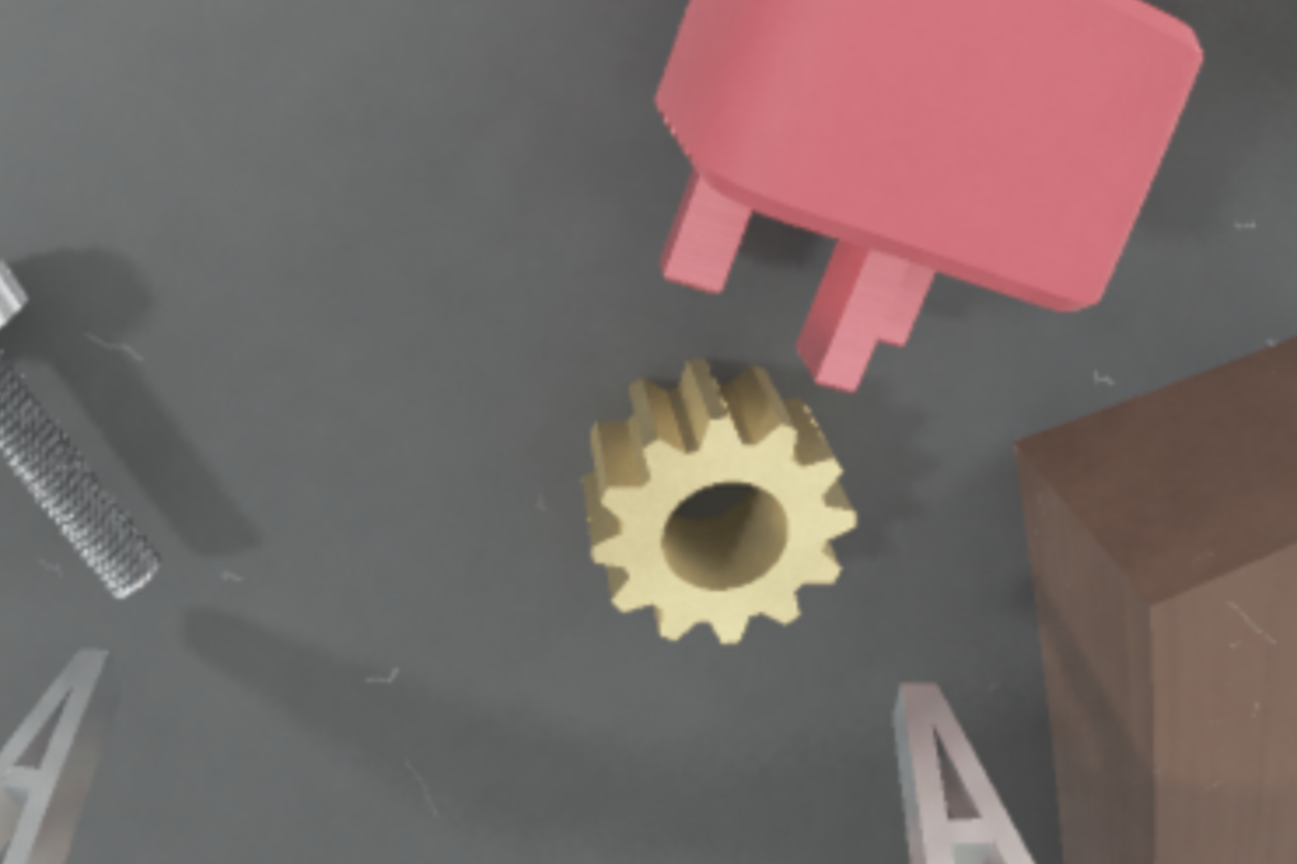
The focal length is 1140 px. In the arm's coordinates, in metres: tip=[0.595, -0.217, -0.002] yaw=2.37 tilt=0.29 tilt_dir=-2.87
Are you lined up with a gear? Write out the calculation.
Gear: at (735, 540)
Spot straight below the gripper: (484, 604)
Offset right in the image ≈ 0.032 m
Offset up in the image ≈ 0.012 m
Image right, in the arm's axes = (cos(yaw), sin(yaw)) = (cos(2.37), sin(2.37)) = (-0.717, 0.697)
Image up, in the arm's axes = (-sin(yaw), cos(yaw)) = (-0.697, -0.717)
Move = offset right · image right + offset up · image up = 0.032 · (-0.717, 0.697) + 0.012 · (-0.697, -0.717) = (-0.031, 0.014) m
New position = tip + move = (0.595, -0.217) + (-0.031, 0.014) = (0.564, -0.203) m
Length of the move = √((-0.031)² + 0.014²) = 0.034 m
Lined up (within 0.02 m)? 0.034 ≥ 0.02, so no
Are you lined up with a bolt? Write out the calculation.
Bolt: at (19, 421)
Spot straight below the gripper: (484, 604)
Offset right in the image ≈ -0.052 m
Offset up in the image ≈ 0.035 m
Image right, in the arm's axes = (cos(yaw), sin(yaw)) = (cos(2.37), sin(2.37)) = (-0.717, 0.697)
Image up, in the arm's axes = (-sin(yaw), cos(yaw)) = (-0.697, -0.717)
Move = offset right · image right + offset up · image up = -0.052 · (-0.717, 0.697) + 0.035 · (-0.697, -0.717) = (0.013, -0.061) m
New position = tip + move = (0.595, -0.217) + (0.013, -0.061) = (0.608, -0.278) m
Length of the move = √(0.013² + (-0.061)²) = 0.062 m
Lined up (within 0.02 m)? 0.062 ≥ 0.02, so no
